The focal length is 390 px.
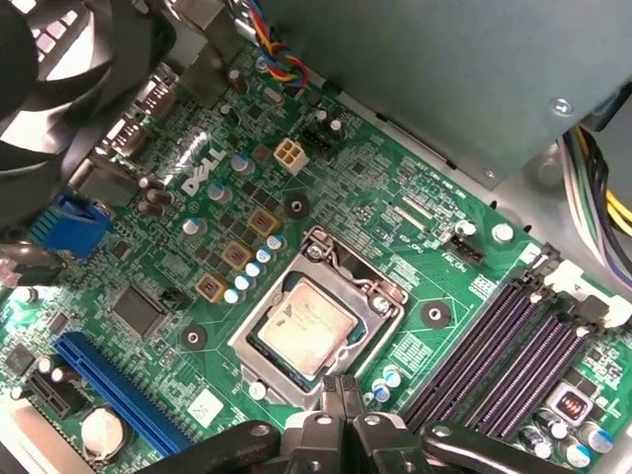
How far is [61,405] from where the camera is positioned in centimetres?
16.8

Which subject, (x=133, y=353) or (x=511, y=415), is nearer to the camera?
(x=511, y=415)

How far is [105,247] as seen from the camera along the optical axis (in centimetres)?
18.5

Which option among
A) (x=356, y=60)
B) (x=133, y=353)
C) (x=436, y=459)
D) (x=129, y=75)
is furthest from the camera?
(x=133, y=353)

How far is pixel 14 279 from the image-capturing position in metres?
0.17

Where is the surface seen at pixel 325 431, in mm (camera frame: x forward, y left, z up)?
(101, -2, -49)

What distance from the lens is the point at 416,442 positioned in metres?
0.10

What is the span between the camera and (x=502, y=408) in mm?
149

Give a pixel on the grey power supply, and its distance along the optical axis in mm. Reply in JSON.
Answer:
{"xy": [444, 69], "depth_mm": 117}

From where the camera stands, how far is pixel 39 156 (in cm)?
12.6

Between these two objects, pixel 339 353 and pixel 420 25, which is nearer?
pixel 420 25

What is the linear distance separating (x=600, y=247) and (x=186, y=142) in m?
0.18

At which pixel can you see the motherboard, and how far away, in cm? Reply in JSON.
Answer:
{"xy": [415, 238], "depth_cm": 16.6}

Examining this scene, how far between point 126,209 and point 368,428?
0.481ft

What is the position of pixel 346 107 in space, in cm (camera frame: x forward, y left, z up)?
(17.6, -1.4, 6.1)

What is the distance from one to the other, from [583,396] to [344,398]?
0.09m

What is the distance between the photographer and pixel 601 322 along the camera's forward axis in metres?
0.14

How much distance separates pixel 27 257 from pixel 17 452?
8.4 centimetres

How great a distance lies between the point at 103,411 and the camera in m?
0.17

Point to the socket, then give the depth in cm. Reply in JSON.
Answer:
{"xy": [318, 316], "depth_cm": 16.2}
